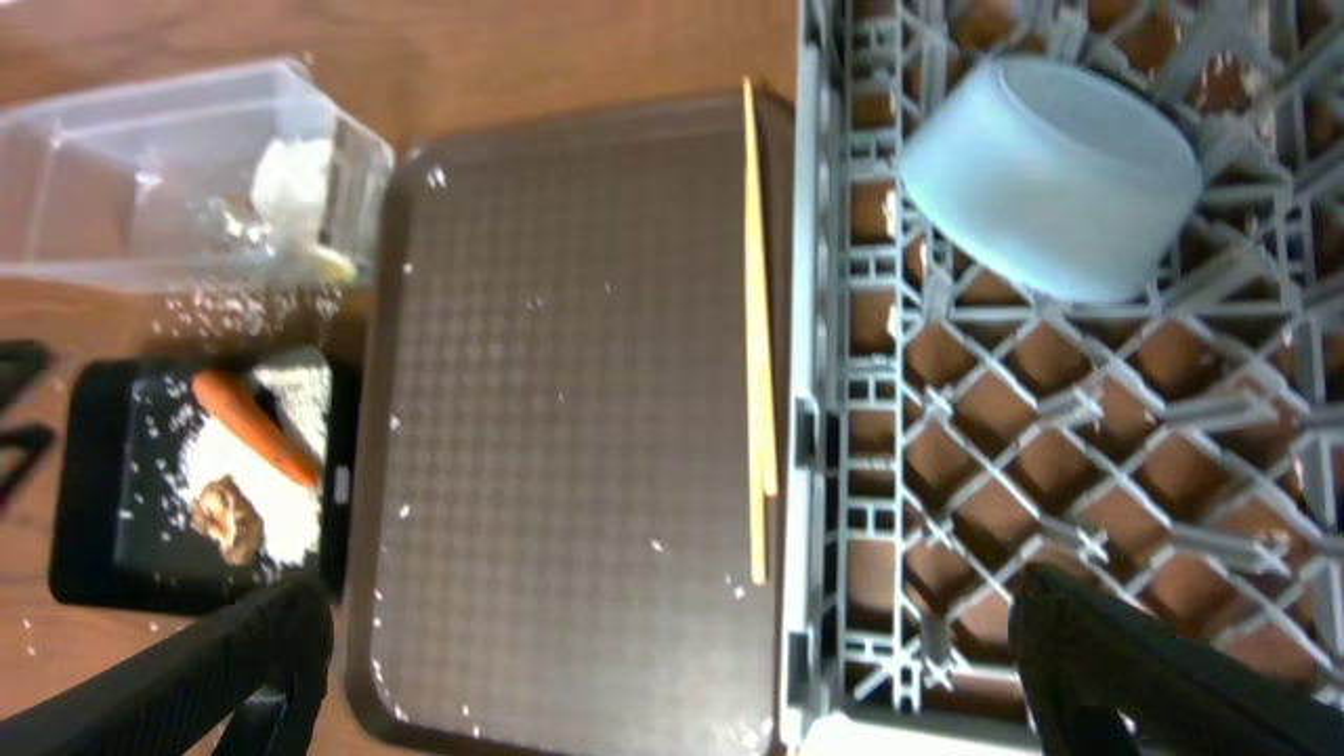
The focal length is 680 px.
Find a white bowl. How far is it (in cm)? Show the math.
Location: (1053, 177)
Endpoints: (941, 107), (1169, 247)
Size in the image = sqrt((1169 - 941)^2 + (247 - 107)^2) = 268 px
Physical size: about 10.2 cm
Distance = focal length * physical size / size in the image = 680 * 10.2 / 268 = 25.9 cm
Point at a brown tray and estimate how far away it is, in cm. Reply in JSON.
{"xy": [561, 616], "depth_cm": 41.1}
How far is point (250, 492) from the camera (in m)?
0.507
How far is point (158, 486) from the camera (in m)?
0.543
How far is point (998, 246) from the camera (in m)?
0.258
